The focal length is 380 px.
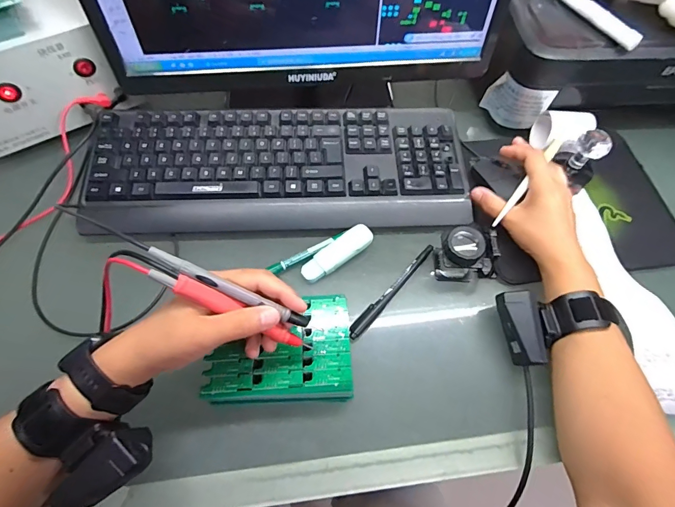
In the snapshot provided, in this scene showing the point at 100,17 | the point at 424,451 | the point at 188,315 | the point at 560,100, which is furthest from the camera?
the point at 560,100

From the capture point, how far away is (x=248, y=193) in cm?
42.7

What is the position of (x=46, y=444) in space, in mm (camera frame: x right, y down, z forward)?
(-202, 133, 265)

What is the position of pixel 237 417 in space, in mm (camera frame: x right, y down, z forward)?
(-91, 149, 345)

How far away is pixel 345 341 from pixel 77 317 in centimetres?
34.2

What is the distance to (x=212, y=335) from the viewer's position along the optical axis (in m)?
0.275

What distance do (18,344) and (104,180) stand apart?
0.639 ft

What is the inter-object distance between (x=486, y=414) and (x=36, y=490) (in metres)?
0.370

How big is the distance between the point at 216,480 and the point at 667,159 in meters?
0.854

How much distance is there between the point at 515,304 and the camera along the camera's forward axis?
37.3 cm

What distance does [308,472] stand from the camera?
1.092 feet

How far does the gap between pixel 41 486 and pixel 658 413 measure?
47.3 cm

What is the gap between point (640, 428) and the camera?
0.952 ft

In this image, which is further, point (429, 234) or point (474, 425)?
point (429, 234)

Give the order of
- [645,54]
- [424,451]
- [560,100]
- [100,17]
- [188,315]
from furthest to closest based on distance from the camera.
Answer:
[560,100]
[645,54]
[100,17]
[424,451]
[188,315]

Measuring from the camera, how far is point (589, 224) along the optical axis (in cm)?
46.2

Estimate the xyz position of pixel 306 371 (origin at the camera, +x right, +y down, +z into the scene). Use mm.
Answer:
(-27, 103, 334)

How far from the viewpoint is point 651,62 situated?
44.6cm

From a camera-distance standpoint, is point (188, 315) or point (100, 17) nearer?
point (188, 315)

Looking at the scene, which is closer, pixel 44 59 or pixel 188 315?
pixel 188 315

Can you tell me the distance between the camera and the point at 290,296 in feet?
0.973

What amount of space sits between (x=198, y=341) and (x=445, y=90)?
0.497m

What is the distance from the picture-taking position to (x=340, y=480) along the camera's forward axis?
0.331 metres
